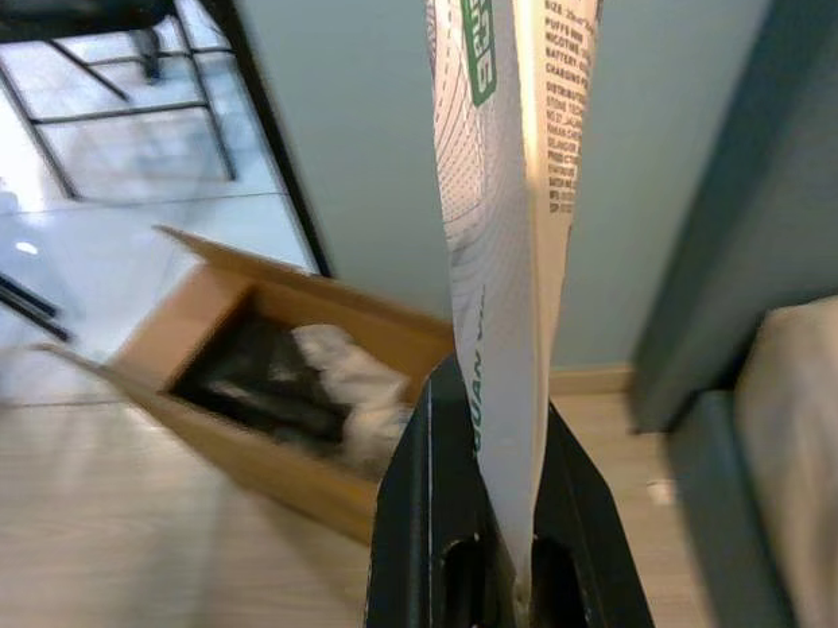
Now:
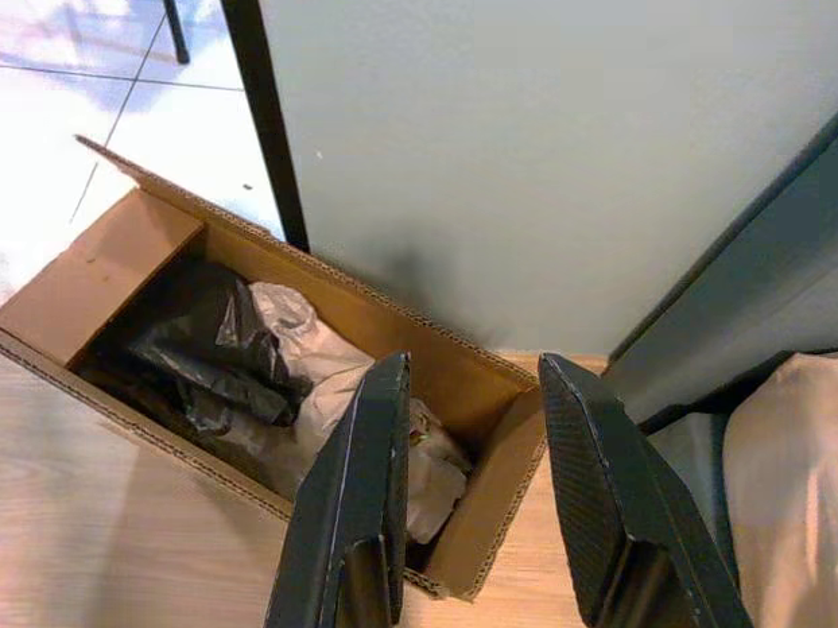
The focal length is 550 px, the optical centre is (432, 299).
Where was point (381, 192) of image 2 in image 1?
[391, 231]
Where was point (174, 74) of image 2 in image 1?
[224, 190]
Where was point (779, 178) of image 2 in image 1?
[710, 163]
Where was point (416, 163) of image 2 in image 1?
[413, 202]
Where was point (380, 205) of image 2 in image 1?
[392, 244]
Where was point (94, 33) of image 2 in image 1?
[161, 170]
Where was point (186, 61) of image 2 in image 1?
[233, 178]
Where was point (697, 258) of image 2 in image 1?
[673, 248]
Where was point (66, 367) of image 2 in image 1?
[158, 400]
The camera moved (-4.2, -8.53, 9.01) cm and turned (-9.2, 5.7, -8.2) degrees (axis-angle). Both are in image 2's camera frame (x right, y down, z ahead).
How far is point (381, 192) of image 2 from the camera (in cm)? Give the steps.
In image 1: (391, 231)
Lens distortion: small
Corrected for the turn = (391, 231) rotated by (9.2, -5.7, 8.2) degrees = (350, 128)
Shift in y = 128 - 192 = -64 px
Pixels from centre = 128 - 299 = -171 px
Depth = (focal length * move down - pixels from centre * move ahead) / shift = (550 * (-8.53) - (-171) * 9.01) / (-64) = (-4691.5 - (-1540.71)) / (-64) = -3150.79 / (-64) = 49.2 cm
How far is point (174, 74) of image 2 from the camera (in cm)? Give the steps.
In image 1: (224, 190)
Lens distortion: small
Corrected for the turn = (224, 190) rotated by (9.2, -5.7, 8.2) degrees = (172, 51)
Shift in y = 51 - 74 = -23 px
Pixels from centre = 51 - 299 = -248 px
Depth = (focal length * move down - pixels from centre * move ahead) / shift = (550 * (-8.53) - (-248) * 9.01) / (-23) = (-4691.5 - (-2234.48)) / (-23) = -2457.02 / (-23) = 106.8 cm
